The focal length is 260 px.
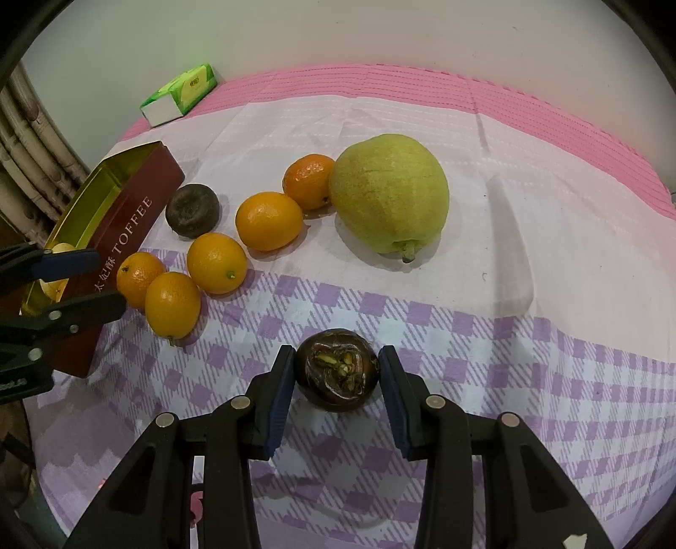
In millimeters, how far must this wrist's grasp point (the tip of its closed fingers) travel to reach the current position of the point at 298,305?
38

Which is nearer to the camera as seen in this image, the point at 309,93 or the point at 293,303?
the point at 293,303

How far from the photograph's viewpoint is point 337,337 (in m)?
0.12

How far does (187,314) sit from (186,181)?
0.16 metres

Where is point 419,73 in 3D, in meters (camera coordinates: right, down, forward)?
(0.122, -0.315, 0.272)

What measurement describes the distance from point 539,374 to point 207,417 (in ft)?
0.48

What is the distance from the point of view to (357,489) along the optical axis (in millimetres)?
99

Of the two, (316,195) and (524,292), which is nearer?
(524,292)

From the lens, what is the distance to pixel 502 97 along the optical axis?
0.23m

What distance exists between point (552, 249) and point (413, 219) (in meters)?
0.12

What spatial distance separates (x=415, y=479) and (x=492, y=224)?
0.532 feet

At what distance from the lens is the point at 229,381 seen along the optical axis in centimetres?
12.9

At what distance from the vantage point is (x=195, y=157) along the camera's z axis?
0.24 m

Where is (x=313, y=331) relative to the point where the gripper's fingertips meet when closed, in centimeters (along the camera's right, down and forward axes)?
(-1.3, -1.3, 0.8)

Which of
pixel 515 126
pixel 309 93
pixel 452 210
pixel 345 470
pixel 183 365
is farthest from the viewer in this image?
pixel 309 93

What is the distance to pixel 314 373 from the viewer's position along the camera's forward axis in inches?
4.18

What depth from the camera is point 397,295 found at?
140 millimetres

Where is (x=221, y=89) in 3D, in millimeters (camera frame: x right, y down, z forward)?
(-216, -371, 347)

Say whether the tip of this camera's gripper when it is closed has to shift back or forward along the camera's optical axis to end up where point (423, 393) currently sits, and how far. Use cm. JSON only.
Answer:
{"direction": "back", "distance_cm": 4.6}

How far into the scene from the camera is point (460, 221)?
0.16 m

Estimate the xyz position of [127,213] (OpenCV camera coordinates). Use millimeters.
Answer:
(-181, -64, 166)

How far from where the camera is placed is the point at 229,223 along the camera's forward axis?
0.587ft

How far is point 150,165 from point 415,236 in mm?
232

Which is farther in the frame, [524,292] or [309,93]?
[309,93]

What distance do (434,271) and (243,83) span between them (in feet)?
1.51

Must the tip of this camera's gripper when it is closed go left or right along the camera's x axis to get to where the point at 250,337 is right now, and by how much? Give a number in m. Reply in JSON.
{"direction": "left", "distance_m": 0.049}

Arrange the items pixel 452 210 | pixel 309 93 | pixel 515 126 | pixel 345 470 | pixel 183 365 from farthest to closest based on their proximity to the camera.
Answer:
pixel 309 93
pixel 515 126
pixel 452 210
pixel 183 365
pixel 345 470
